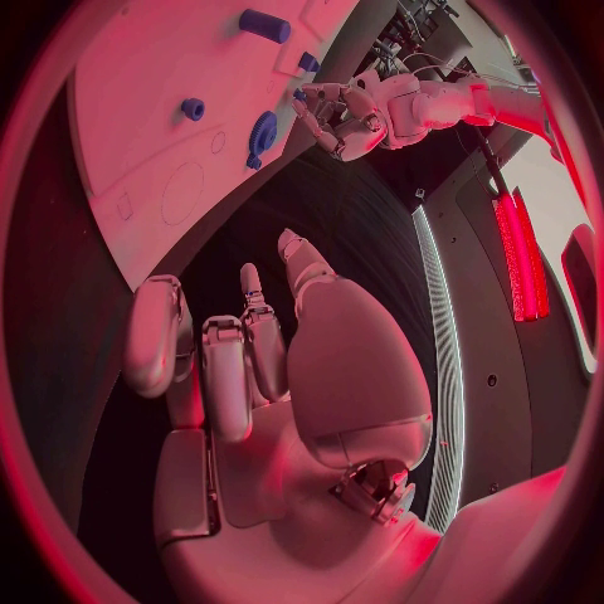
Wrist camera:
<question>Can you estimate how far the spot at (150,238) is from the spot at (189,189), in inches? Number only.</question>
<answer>2.4</answer>
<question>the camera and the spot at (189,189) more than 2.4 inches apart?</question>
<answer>Yes.</answer>
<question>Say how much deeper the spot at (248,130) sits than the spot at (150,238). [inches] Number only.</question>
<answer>2.0</answer>
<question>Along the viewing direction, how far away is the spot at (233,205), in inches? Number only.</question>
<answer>11.9</answer>
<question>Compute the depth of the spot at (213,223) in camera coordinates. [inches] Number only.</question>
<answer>10.4</answer>
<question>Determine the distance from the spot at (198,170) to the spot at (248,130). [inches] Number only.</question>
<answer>3.6</answer>
